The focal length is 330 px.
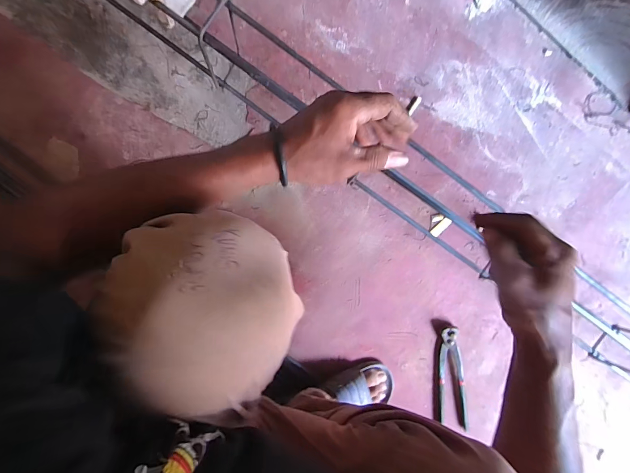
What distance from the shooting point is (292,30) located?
56.8 centimetres

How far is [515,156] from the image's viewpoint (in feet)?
1.969

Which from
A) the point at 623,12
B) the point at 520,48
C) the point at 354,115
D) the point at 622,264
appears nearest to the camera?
the point at 354,115

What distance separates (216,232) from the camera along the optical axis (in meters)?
0.209

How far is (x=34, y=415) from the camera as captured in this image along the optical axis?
22.3 centimetres

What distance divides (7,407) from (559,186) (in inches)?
31.25

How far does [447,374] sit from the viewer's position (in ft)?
2.151

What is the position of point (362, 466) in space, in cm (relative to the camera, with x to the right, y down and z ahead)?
(4.0, 19.6, 27.8)

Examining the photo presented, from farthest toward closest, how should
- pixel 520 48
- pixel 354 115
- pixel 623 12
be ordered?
pixel 520 48 > pixel 623 12 > pixel 354 115

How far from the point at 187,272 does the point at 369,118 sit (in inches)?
7.64

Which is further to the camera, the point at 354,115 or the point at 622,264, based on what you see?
the point at 622,264

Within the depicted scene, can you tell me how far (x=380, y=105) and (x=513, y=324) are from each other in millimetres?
247

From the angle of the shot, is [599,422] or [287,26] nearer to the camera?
[287,26]

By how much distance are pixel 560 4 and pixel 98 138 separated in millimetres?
826

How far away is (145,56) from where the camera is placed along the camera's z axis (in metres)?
0.573

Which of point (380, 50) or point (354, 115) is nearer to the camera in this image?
point (354, 115)

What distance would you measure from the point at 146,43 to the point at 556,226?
81.5cm

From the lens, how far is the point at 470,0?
0.560 m

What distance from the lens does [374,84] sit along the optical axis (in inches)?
22.99

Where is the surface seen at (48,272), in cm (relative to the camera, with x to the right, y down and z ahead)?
(-19.2, 2.6, 23.5)

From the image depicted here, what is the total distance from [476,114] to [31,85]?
796mm

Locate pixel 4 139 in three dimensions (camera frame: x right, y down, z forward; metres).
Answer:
(-0.571, -0.178, 0.600)

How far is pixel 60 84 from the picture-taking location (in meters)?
0.574
